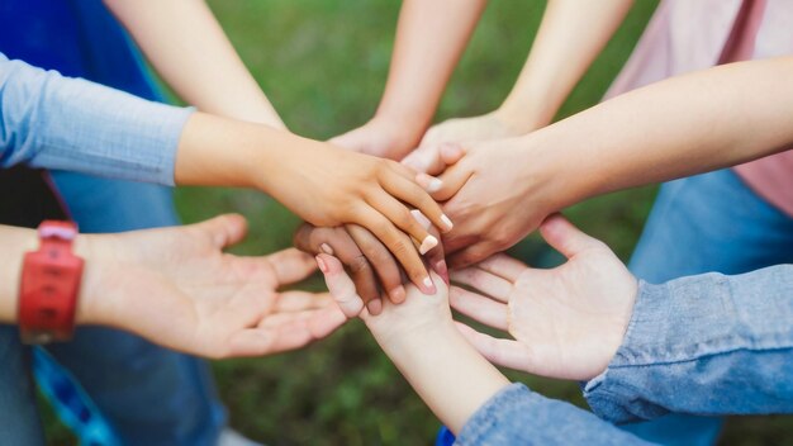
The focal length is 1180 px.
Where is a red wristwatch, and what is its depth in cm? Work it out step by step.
Position in the image: (50, 285)
Opposite edges: (42, 342), (60, 222)
Span in pixels = √((60 − 42)² + (342 − 222)²) = 121 px
Physical span ≈ 6.2 cm
Depth = focal length × physical span / span in pixels = 1180 × 6.2 / 121 = 60.5 cm
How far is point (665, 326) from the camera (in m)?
0.590
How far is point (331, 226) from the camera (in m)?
0.668
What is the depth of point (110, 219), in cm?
70.5
